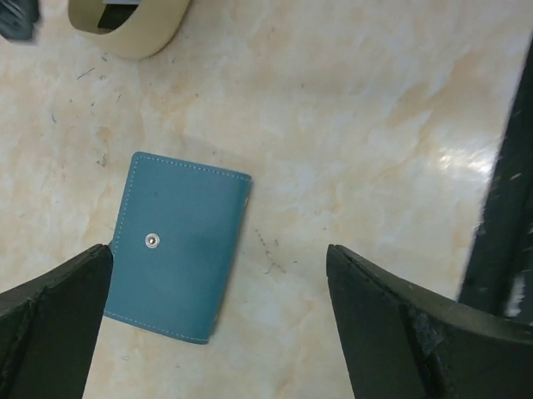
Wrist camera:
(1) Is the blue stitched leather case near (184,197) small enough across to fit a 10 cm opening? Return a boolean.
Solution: true
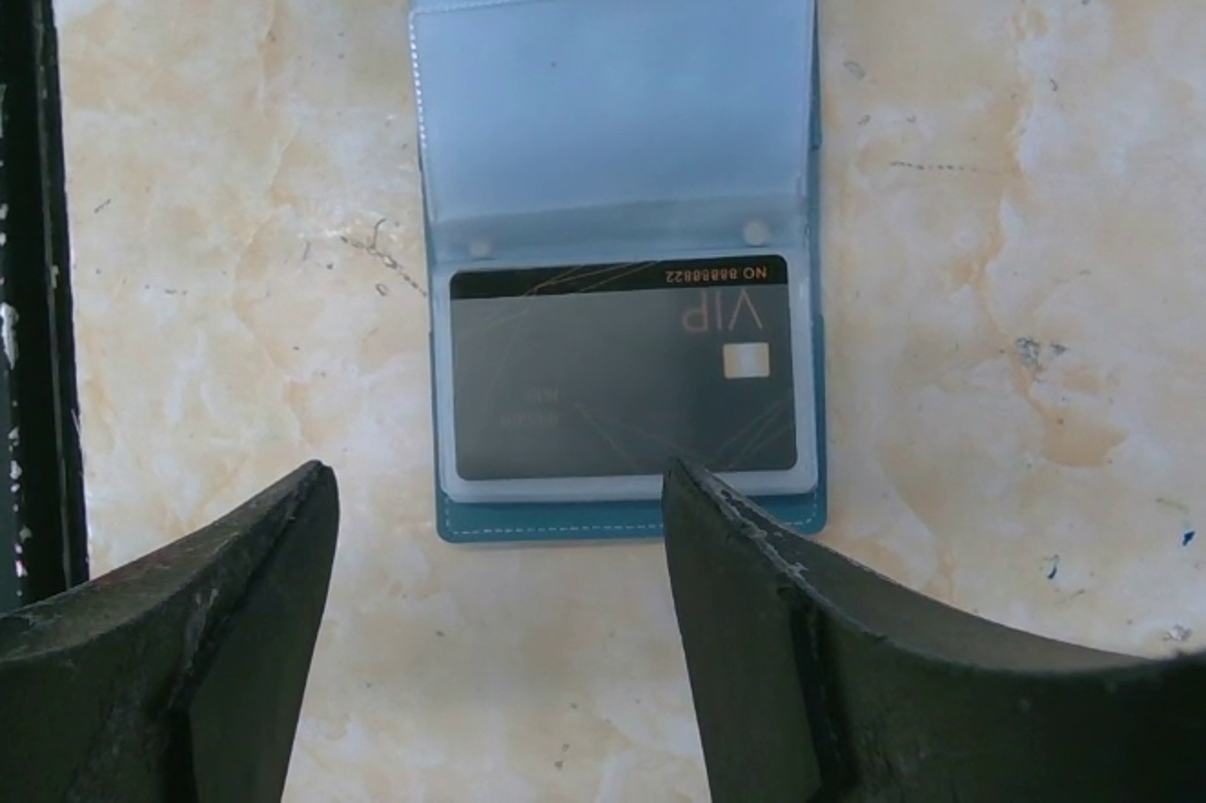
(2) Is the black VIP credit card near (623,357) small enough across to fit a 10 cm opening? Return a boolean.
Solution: true
